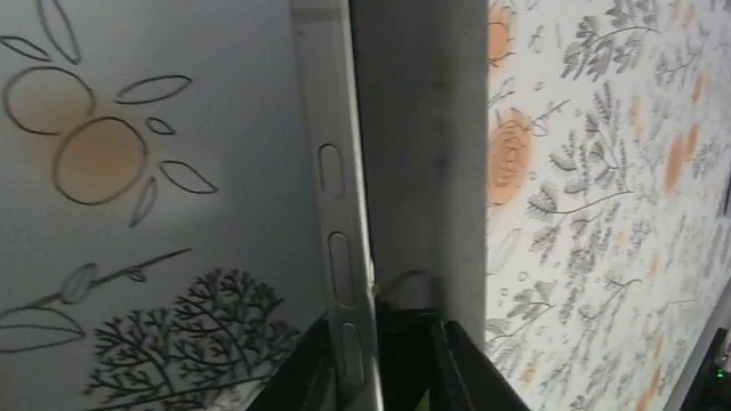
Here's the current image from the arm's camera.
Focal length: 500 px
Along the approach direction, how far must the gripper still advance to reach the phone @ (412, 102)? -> 0.021 metres.
